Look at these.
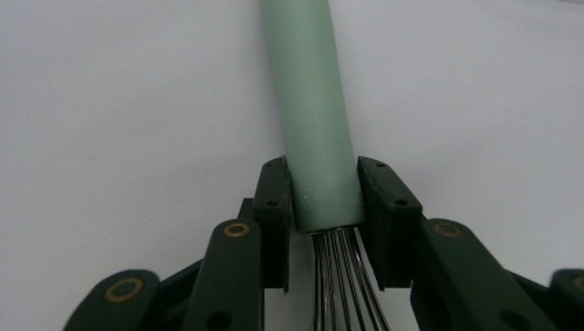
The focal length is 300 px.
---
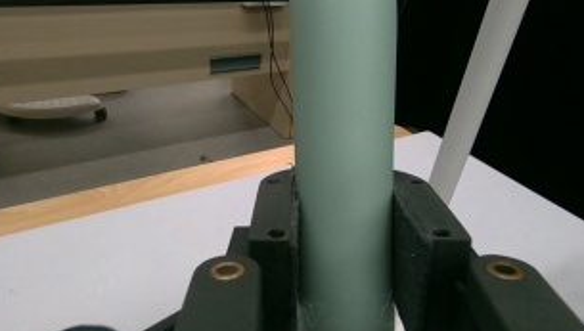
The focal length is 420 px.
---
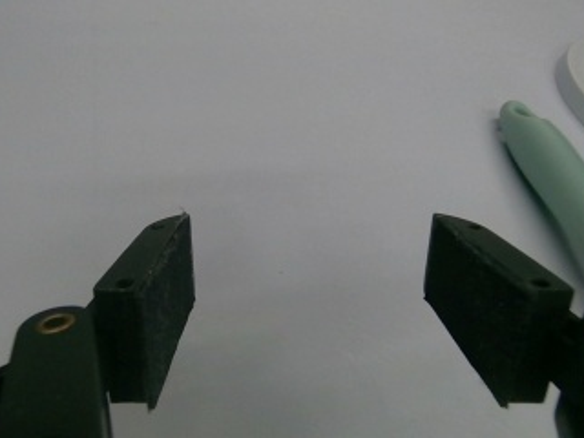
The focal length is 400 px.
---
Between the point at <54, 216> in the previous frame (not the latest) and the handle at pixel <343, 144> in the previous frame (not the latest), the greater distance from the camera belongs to the point at <54, 216> in the previous frame (not the latest).
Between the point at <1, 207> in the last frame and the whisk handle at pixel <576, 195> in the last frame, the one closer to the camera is the point at <1, 207> in the last frame.
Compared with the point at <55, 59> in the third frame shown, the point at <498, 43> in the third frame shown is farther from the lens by 4 inches.
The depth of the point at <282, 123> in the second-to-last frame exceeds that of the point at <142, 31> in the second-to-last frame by 21 inches.
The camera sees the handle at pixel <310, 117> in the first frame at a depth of 3 inches.
